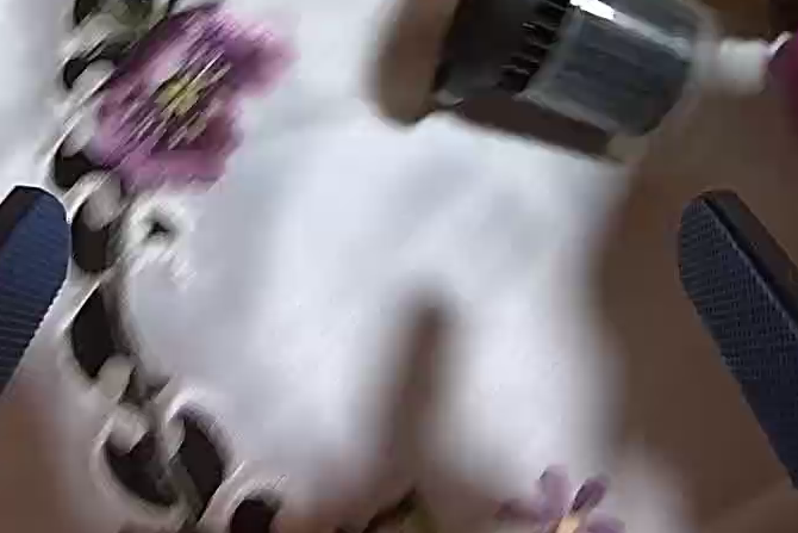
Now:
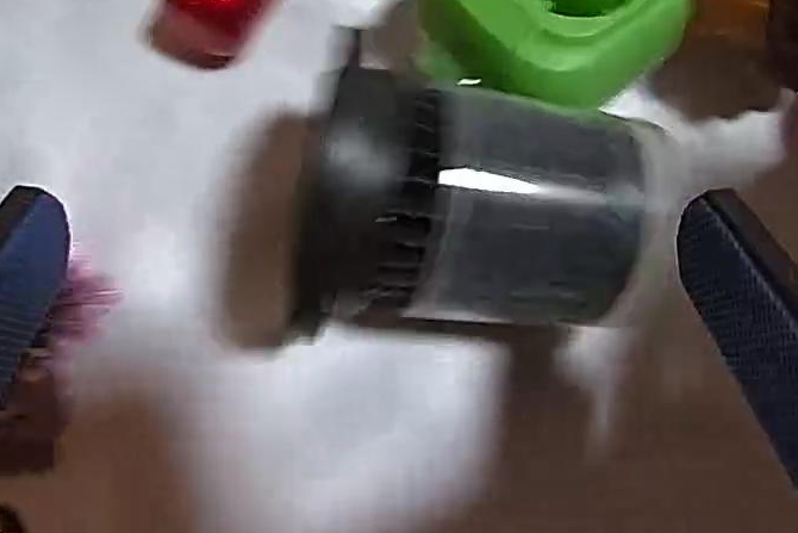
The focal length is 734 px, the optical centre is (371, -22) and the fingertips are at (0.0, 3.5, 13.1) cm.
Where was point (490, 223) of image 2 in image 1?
[593, 43]
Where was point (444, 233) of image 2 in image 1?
[562, 42]
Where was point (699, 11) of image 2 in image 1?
out of view
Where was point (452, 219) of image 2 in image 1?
[569, 34]
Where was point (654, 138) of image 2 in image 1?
[700, 20]
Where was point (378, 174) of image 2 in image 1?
out of view
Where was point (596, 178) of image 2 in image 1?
[666, 27]
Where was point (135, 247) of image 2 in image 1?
[311, 34]
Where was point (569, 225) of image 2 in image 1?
[643, 58]
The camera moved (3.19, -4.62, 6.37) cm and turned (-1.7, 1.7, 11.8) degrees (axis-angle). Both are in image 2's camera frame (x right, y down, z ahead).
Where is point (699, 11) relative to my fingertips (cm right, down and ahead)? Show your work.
Same point in image 1: out of view, so can't triangulate
Depth by eye ~ 16.2 cm
Right of the camera ~ 7.8 cm
Down from the camera ~ 0.8 cm
Offset = (right, down, depth) - fingertips = (7.8, 0.8, 16.2) - (0.0, 3.5, 13.1) = (7.8, -2.7, 3.1) cm
Between the fingers? no
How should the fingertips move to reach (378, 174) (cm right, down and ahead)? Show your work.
Same point in image 1: out of view, so can't triangulate
Depth by eye ~ 10.9 cm
Right of the camera = (x - centre x) * depth / focal length = (378 - 371) * 10.9 / 734 = 0.1 cm
Down from the camera = (y - centre y) * depth / focal length = (174 - (-22)) * 10.9 / 734 = 2.9 cm
Offset = (right, down, depth) - fingertips = (0.1, 2.9, 10.9) - (0.0, 3.5, 13.1) = (0.1, -0.6, -2.2) cm
Between the fingers? maybe
